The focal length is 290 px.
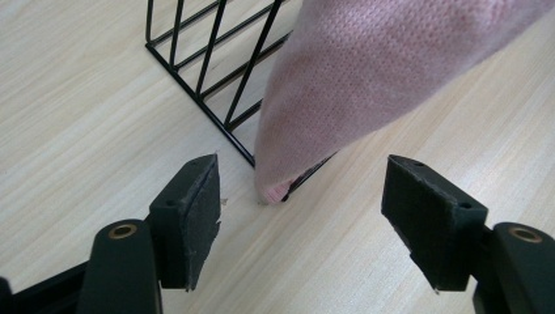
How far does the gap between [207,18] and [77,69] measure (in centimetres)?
10.9

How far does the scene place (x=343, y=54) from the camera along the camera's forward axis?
0.253 ft

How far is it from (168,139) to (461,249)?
18.6cm

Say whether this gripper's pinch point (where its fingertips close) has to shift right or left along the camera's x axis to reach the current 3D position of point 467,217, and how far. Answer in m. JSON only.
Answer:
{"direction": "right", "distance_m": 0.037}

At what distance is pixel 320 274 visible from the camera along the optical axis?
183 mm

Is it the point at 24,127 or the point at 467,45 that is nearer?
the point at 467,45

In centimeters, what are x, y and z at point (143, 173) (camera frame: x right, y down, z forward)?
(-9.3, 1.1, 19.5)

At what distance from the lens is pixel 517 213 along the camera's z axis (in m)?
0.203

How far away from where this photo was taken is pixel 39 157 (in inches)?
7.69

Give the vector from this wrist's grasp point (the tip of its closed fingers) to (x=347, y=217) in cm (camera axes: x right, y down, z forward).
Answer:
(3.8, 3.4, 8.1)

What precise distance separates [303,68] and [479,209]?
0.061 m

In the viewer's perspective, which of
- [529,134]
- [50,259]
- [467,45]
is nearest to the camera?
[467,45]

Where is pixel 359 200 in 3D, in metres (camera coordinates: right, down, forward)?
(0.057, 0.030, 0.198)

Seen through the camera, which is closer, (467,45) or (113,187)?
(467,45)

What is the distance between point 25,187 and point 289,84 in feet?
0.663

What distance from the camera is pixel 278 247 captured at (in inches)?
7.32

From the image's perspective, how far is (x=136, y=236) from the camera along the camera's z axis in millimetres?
65

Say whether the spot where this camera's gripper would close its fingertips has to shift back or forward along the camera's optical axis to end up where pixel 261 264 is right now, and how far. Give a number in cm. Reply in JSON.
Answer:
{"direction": "forward", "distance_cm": 6.9}

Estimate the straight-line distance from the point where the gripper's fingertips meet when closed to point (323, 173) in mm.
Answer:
92

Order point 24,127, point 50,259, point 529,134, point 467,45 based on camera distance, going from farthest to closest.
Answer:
1. point 529,134
2. point 24,127
3. point 50,259
4. point 467,45

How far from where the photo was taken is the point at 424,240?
8.1 centimetres

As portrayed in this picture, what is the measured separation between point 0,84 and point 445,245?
0.966 ft

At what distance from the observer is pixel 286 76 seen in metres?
0.096

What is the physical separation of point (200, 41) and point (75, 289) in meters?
0.211

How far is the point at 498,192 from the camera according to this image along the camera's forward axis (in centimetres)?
20.6

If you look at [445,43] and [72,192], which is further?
[72,192]

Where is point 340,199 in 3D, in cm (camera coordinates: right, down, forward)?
(4.4, 2.9, 19.8)
